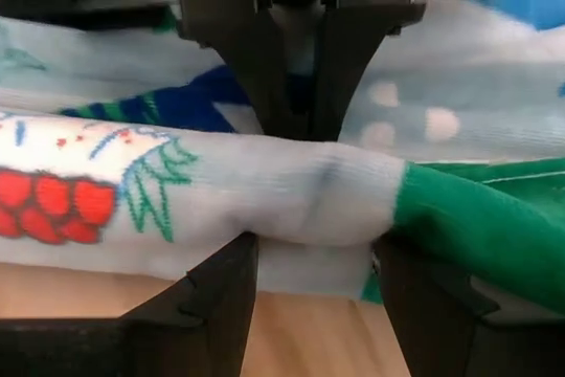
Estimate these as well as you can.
To aim the TCP right at the red motif near column 52, row 208, is that up or down in the image?
up

Quick one: is the red motif near column 52, row 208 leftward of the tool tip?
yes

